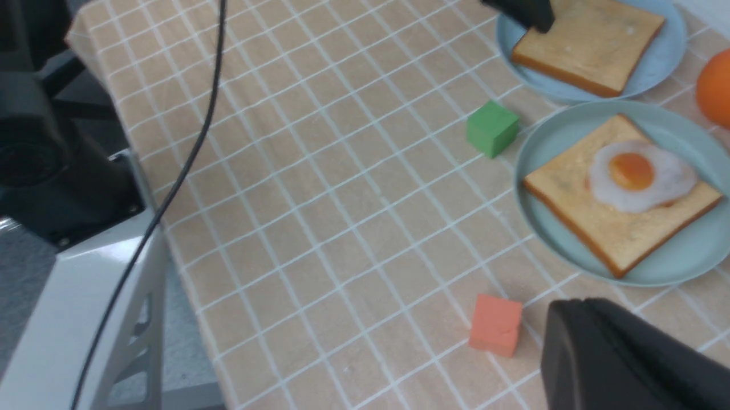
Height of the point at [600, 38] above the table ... 3.0cm
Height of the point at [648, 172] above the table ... 2.6cm
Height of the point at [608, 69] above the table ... 1.9cm
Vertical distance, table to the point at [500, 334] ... 3.4cm
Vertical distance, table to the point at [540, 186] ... 1.9cm
